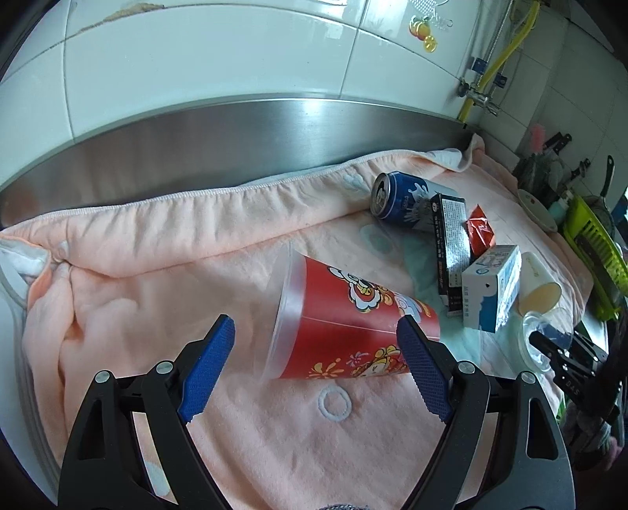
**Find the depth of the point at (x=352, y=376). (Unit: centimetres) Tell me briefly.**
Close to 13.5 centimeters.

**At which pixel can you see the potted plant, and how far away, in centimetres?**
I'd need a view that shows the potted plant, and this one doesn't.

**From this vantage point, how far off is the point at (x=258, y=333) in centimetres? Answer in a sentence.**
That's 17.0 centimeters.

**Do you see a red cup anywhere? Return a boolean.**
true

